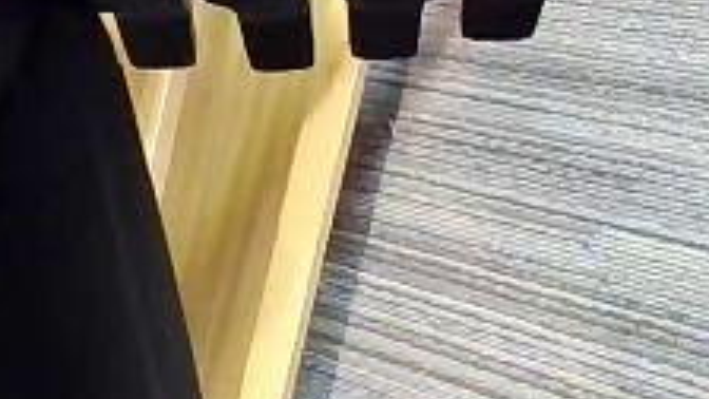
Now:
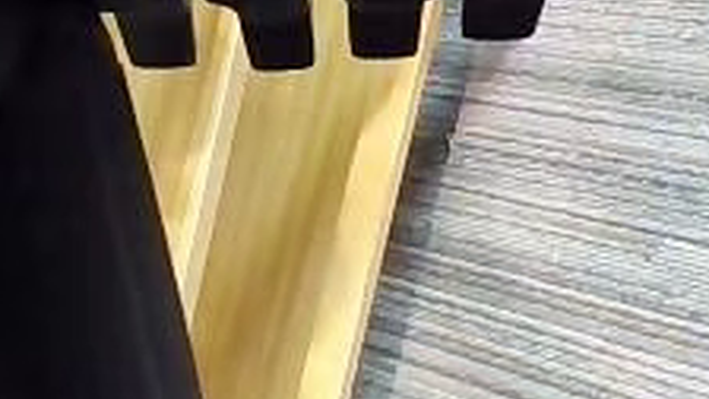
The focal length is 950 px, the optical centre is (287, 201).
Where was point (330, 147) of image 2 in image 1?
[274, 133]
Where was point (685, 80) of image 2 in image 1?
[624, 70]
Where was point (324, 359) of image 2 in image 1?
[269, 346]
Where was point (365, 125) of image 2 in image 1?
[309, 111]
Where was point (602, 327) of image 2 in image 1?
[542, 315]
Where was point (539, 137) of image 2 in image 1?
[481, 125]
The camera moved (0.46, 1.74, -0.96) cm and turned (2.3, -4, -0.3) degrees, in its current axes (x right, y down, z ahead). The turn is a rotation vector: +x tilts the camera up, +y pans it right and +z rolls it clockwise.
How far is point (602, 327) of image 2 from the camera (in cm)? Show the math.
In image 1: (542, 315)
Lens distortion: small
Corrected for the turn = (542, 315) rotated by (-2.3, 4, 0.3) degrees = (616, 358)
Shift in y = 358 - 327 = 31 px
Pixels from centre = 358 - 201 = 157 px
Depth = (focal length · move down - pixels from centre · move ahead) / shift = (950 · 1.74 - 157 · (-0.96)) / 31 = (1653 - (-150.72)) / 31 = 1803.72 / 31 = 58.2 cm
